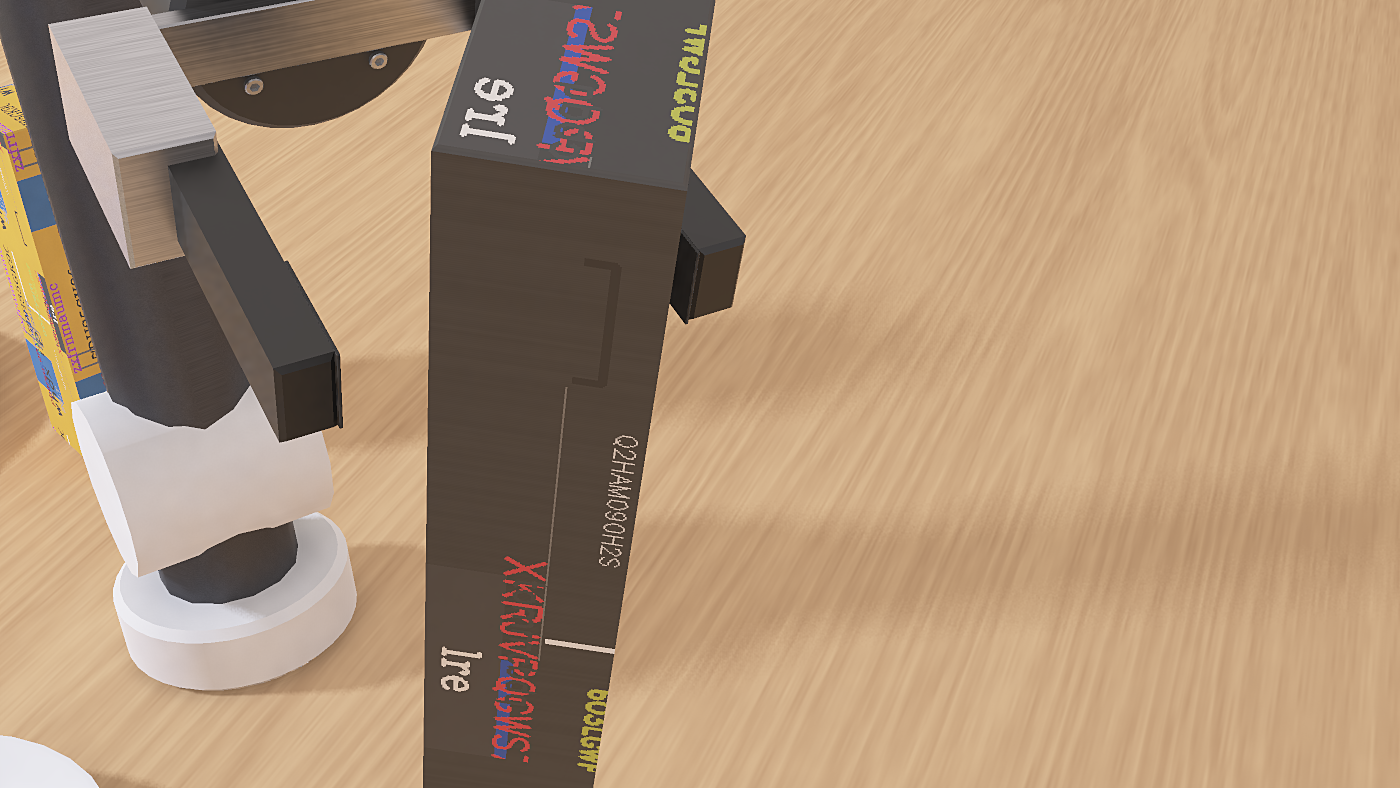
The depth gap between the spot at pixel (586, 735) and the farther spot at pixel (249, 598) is 0.40 metres.
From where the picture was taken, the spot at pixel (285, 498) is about 0.73 metres away.
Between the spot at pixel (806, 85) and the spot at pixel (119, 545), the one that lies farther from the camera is the spot at pixel (806, 85).
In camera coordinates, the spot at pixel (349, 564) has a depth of 0.78 metres.
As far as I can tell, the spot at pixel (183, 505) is 0.70 metres from the camera.
